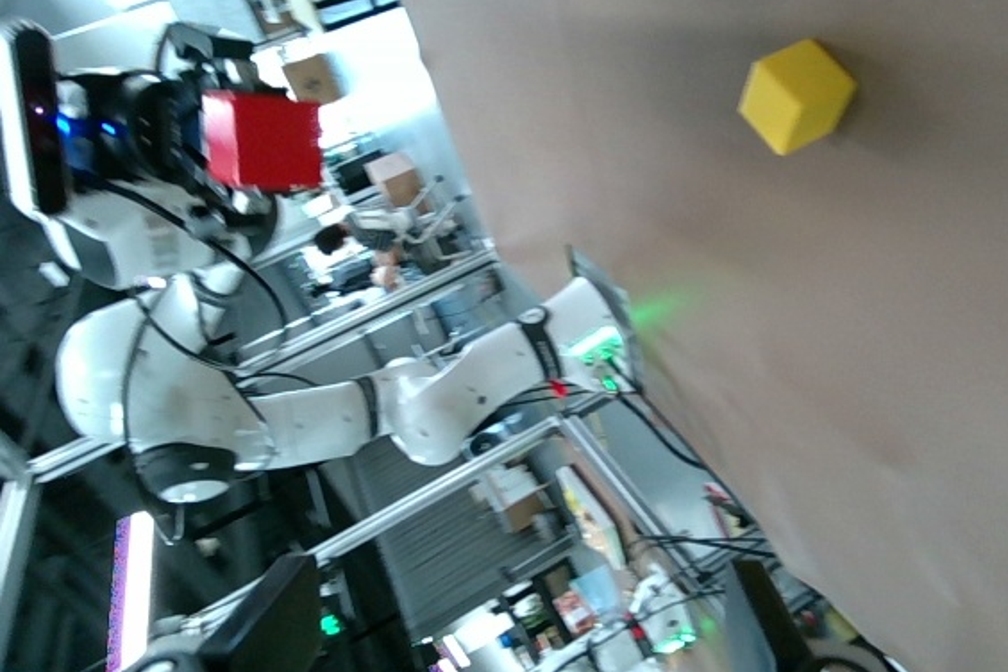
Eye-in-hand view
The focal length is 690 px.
**Question:** If this photo were turned upside down, would the yellow cube located at column 799, row 92 show up to the left or right of the red block located at column 260, row 136?
A. right
B. left
**Answer:** B. left

**Question:** Pushed sideways the long way to the frame's border, which border does the red block located at column 260, row 136 hit, right or left?
A. right
B. left
**Answer:** A. right

